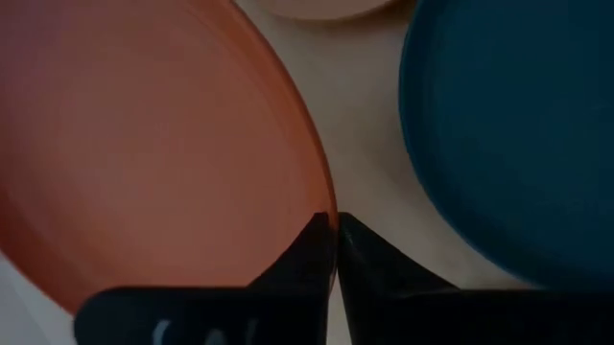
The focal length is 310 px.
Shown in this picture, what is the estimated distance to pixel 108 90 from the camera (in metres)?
0.135

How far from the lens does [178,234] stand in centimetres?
14.7

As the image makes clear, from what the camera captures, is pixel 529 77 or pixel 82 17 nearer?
pixel 82 17

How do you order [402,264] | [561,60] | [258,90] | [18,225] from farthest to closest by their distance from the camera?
[18,225], [561,60], [258,90], [402,264]

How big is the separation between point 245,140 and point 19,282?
0.302m

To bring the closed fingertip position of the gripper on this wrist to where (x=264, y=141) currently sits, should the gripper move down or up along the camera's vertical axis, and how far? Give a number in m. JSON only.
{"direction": "up", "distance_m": 0.032}

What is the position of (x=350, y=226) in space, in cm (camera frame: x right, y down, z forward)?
(1.2, 1.5, 9.2)

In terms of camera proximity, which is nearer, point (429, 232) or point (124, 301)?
point (124, 301)

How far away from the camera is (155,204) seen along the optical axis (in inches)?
5.75

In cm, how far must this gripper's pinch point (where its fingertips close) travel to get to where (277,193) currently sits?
2.9

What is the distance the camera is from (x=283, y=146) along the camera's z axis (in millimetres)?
118

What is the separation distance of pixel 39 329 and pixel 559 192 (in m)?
0.401

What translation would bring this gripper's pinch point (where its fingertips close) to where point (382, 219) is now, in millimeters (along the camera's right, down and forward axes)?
(34, 8, 80)

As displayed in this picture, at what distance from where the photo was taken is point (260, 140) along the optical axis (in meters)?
0.121

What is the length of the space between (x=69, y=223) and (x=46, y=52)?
0.286 feet

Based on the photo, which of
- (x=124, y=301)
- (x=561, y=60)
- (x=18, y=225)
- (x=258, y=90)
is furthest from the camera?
(x=18, y=225)

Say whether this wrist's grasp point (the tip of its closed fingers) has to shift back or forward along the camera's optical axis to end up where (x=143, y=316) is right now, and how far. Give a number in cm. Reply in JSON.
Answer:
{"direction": "back", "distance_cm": 7.5}

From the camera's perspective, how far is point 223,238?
0.139 meters

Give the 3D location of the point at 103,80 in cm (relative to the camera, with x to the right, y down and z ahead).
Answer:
(-9.0, -4.1, 13.4)

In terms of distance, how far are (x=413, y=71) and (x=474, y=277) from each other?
118 mm

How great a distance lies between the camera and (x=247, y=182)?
0.127 m

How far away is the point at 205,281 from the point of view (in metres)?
0.148

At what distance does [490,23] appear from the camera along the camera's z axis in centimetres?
15.1

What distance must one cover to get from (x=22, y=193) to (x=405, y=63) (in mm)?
211

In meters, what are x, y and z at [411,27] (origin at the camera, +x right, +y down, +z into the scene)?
(0.049, -0.071, 0.147)

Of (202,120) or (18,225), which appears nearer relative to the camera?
(202,120)
